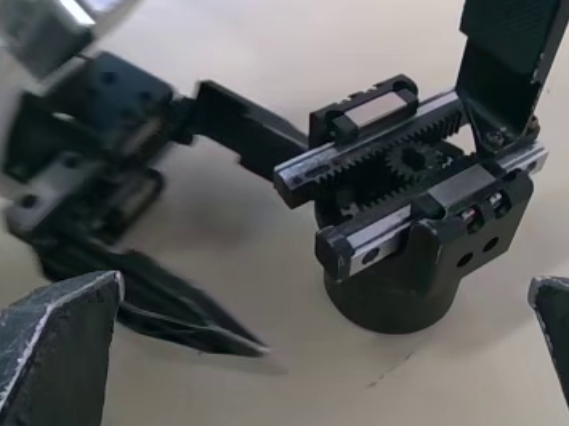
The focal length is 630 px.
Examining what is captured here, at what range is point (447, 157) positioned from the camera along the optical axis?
181 mm

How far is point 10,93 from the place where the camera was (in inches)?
7.42

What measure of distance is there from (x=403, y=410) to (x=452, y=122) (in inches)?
3.50

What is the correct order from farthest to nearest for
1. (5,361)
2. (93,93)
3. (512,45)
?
(93,93)
(512,45)
(5,361)

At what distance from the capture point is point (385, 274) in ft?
0.588

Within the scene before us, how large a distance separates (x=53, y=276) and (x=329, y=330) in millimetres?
89

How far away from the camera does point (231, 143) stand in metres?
0.232

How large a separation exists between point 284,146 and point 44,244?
86 millimetres

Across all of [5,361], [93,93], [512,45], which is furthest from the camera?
[93,93]

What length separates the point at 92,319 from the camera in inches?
3.57

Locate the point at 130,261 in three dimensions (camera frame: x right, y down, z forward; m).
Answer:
(-0.046, 0.014, 0.186)

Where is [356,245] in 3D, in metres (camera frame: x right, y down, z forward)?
(0.018, 0.008, 0.156)

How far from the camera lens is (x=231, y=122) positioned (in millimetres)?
228

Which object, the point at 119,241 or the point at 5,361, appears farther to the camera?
the point at 119,241

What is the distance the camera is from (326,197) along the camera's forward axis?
0.598 ft

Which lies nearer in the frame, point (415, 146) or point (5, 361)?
point (5, 361)

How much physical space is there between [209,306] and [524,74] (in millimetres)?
110

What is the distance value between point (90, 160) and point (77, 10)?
0.176 feet

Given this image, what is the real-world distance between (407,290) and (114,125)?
0.342 ft

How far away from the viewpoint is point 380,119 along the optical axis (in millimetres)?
182

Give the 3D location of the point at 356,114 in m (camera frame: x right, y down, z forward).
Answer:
(0.021, -0.029, 0.182)

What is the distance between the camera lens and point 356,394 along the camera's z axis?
191 millimetres
